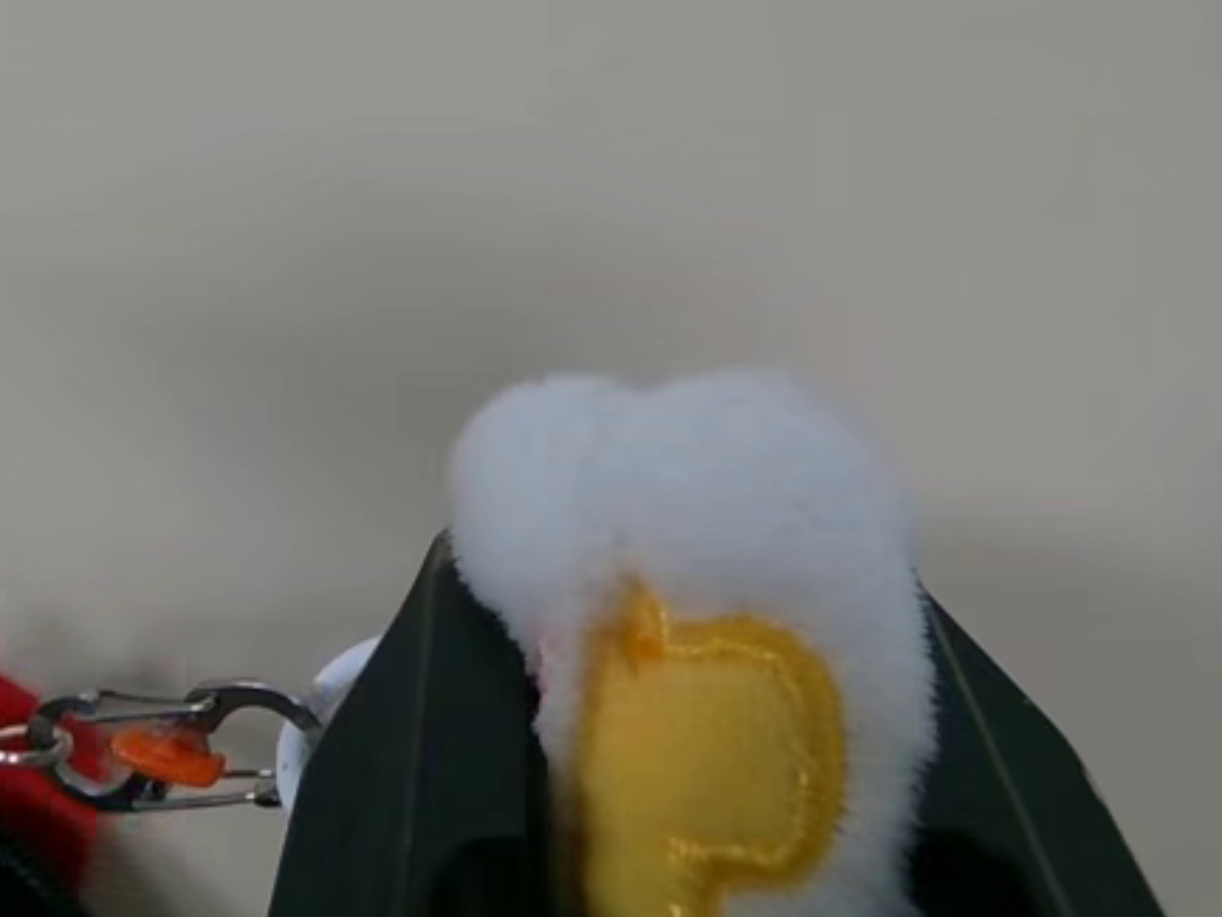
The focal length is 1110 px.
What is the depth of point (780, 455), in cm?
7.1
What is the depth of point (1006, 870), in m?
0.06
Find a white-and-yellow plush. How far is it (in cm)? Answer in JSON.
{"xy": [690, 545], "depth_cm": 6.7}
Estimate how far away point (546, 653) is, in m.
0.07
